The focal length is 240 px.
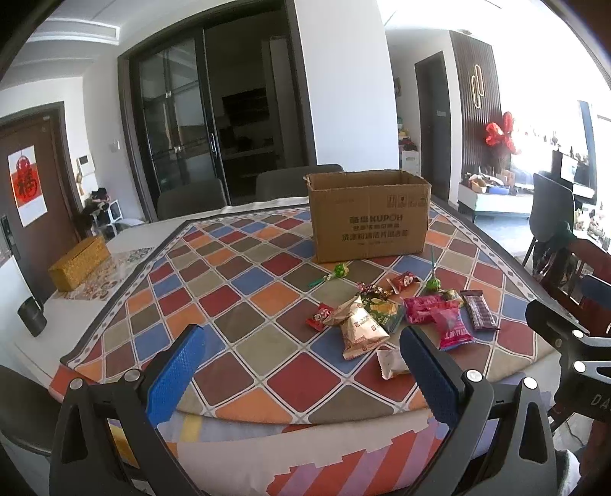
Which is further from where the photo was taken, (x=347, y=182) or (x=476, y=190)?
(x=476, y=190)

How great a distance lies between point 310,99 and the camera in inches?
50.59

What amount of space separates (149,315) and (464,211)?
290.4 centimetres

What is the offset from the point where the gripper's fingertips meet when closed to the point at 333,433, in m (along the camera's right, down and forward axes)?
(0.031, 0.142, 0.058)

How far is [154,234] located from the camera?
0.795 meters

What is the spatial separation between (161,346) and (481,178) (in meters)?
2.763

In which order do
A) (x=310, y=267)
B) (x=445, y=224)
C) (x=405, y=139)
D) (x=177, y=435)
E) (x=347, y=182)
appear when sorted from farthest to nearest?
(x=405, y=139) > (x=445, y=224) > (x=347, y=182) > (x=310, y=267) > (x=177, y=435)

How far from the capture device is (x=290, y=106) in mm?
1434

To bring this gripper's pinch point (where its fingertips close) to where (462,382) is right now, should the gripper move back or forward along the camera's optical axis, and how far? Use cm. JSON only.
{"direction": "back", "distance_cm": 7.4}

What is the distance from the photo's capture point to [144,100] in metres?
1.301

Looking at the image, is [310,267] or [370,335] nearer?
[370,335]

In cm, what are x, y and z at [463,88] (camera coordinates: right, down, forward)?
(174.2, -186.6, 158.0)

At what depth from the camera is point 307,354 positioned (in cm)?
28.8

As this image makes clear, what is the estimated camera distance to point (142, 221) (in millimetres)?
1758

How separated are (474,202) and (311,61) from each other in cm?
203.0

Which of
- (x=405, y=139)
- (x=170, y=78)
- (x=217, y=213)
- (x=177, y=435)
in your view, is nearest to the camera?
(x=177, y=435)

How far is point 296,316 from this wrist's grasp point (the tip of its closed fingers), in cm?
22.8

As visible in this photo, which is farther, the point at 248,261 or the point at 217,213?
the point at 217,213

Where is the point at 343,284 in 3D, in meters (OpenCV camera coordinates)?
(0.070, 0.043, 0.403)

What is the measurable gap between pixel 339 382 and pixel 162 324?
32.0 cm

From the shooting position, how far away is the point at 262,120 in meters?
3.094

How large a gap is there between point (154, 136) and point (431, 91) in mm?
3607

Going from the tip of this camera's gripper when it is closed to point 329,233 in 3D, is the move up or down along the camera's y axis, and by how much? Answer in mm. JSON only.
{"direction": "up", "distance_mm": 83}

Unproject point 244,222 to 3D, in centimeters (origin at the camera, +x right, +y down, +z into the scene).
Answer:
(-18.8, -11.9, 73.6)

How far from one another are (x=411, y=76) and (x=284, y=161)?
2.889 m

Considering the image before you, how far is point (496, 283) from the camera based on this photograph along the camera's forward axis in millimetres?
331

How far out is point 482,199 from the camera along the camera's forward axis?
1.851 metres
